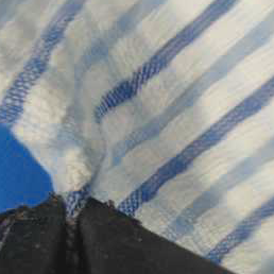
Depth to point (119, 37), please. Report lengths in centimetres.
18.4 cm
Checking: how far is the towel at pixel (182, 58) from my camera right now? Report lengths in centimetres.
18.9 cm
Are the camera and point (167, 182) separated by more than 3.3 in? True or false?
true
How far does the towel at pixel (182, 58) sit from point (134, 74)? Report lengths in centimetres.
1.4 cm
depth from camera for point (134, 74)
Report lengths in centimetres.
18.5 cm
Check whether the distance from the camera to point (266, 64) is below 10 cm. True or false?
false
